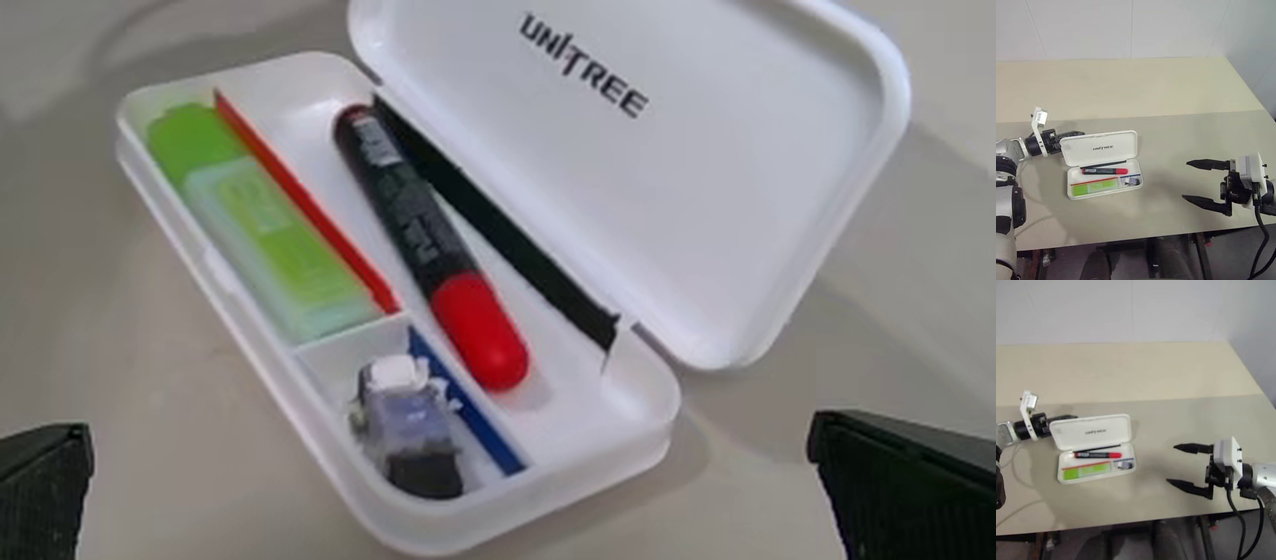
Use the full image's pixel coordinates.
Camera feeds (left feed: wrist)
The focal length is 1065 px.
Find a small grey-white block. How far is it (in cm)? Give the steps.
Pixel: (413, 418)
Edges: (362, 444), (449, 418)
Apparent size = sqrt((449 - 362)^2 + (444 - 418)^2) = 91 px
True size ≈ 2.3 cm
Depth = focal length * true size / apparent size = 1065 * 2.3 / 91 = 26.9 cm
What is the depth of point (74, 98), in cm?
39.1
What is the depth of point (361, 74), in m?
0.381
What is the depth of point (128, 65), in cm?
41.0
